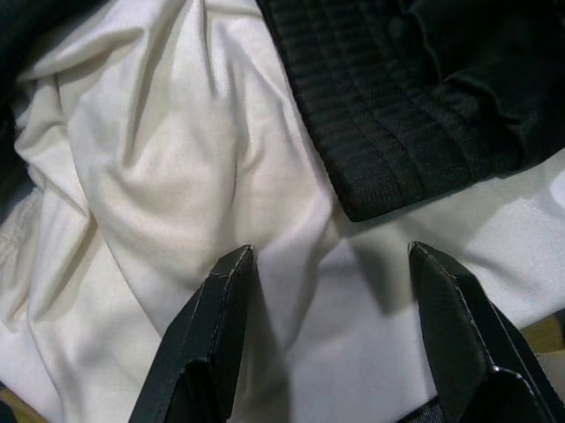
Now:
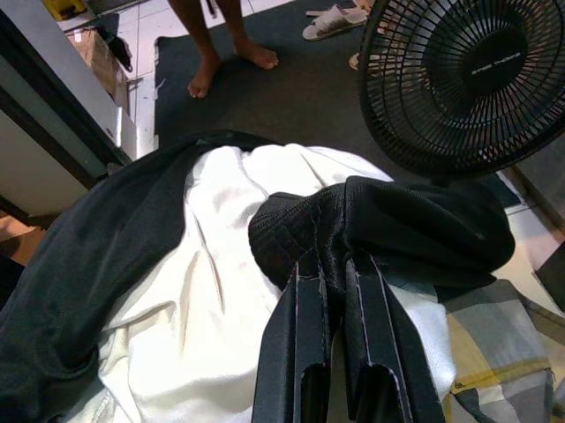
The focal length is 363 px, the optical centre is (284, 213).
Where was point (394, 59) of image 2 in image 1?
out of view
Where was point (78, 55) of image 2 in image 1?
out of view
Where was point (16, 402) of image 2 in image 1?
out of view
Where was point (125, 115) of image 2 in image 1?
out of view
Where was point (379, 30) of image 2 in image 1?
out of view
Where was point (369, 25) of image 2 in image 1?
out of view
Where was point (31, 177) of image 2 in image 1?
out of view
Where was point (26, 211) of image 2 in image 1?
out of view
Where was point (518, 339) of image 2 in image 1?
out of view
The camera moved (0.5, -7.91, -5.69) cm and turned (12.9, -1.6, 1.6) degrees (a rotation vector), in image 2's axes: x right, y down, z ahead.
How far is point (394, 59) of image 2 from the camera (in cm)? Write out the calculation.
In image 1: out of view, so can't triangulate
Depth ≈ 43.7 cm
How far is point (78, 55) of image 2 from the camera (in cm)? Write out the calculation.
In image 1: out of view, so can't triangulate
Depth ≈ 101.9 cm
